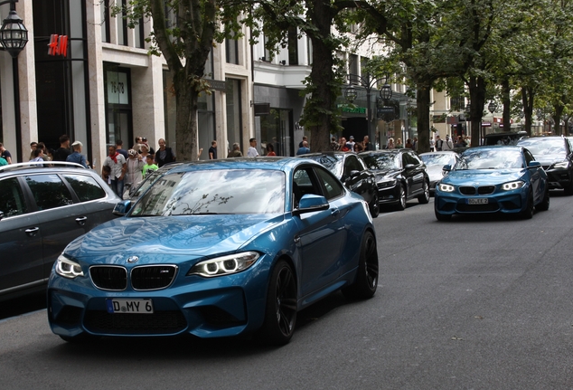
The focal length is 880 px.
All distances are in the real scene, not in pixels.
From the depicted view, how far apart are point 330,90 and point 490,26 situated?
1212cm

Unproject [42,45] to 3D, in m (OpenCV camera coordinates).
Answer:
(-7.56, -4.63, 27.47)

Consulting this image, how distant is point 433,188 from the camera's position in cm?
2759

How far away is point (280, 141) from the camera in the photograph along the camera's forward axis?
147 feet

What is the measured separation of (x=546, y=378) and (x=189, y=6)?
14.0 metres

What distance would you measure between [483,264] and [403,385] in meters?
5.89

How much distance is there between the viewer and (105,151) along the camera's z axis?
94.6ft

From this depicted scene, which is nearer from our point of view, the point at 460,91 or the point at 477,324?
the point at 477,324

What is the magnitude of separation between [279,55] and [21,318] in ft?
118

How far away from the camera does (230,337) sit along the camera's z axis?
6454 mm

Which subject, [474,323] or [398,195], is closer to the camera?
[474,323]

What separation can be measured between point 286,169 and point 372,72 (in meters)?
31.5

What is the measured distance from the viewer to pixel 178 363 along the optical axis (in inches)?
250

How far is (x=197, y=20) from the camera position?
18170 mm

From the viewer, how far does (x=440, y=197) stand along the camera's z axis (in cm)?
1766

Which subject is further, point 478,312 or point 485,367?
point 478,312

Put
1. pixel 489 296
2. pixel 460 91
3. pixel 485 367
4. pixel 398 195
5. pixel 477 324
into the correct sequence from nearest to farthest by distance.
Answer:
pixel 485 367 → pixel 477 324 → pixel 489 296 → pixel 398 195 → pixel 460 91

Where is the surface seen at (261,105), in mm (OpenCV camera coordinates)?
(-1097, -3949, 39060)

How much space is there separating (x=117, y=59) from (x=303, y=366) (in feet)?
82.8

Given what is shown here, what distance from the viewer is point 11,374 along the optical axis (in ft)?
20.5

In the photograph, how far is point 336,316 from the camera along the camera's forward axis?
813cm

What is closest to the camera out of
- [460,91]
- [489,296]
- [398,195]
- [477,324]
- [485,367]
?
[485,367]

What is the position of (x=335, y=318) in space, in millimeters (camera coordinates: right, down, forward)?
(447, 1117, 8040)
